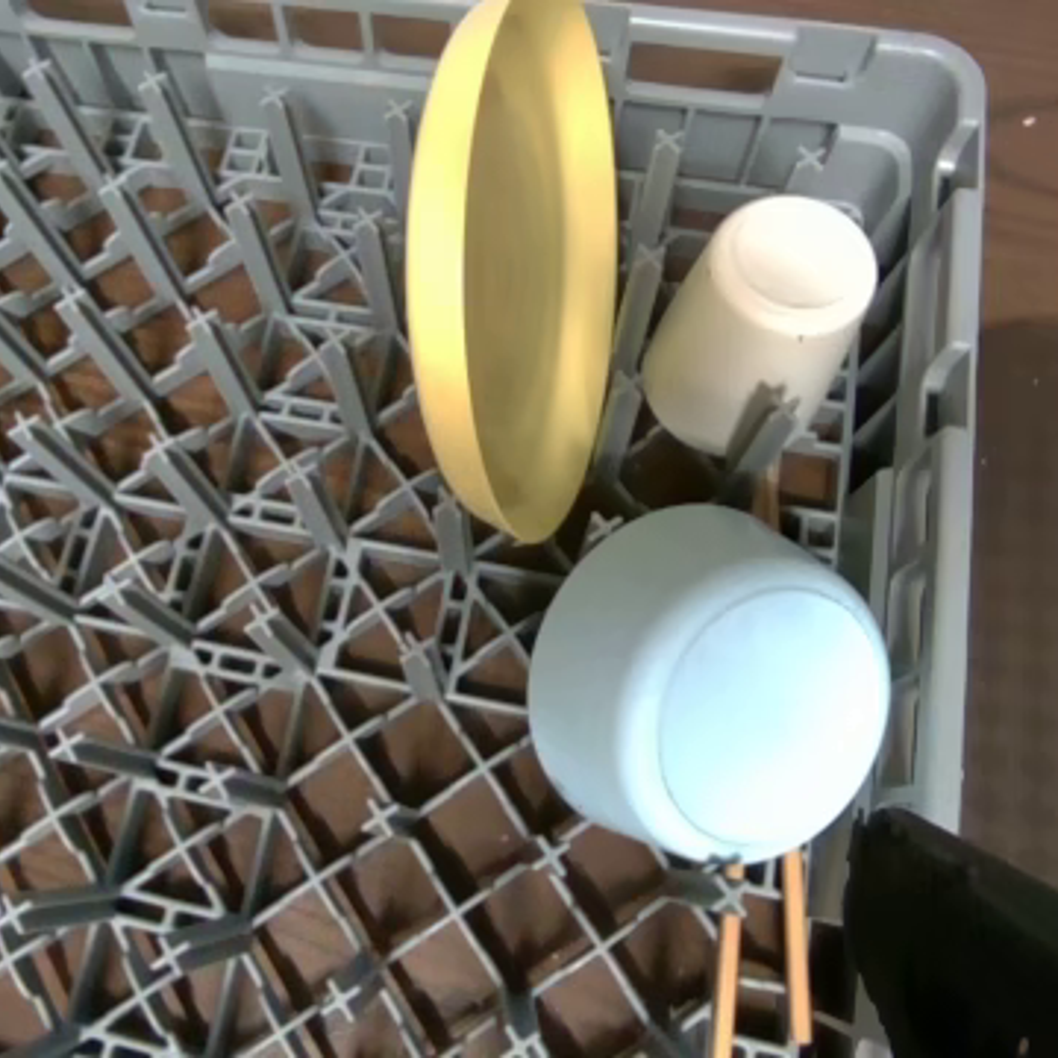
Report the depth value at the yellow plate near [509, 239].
36 cm
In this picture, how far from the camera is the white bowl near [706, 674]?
28 cm
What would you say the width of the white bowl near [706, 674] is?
11 cm
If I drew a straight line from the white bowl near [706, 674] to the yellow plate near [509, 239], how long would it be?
18 cm
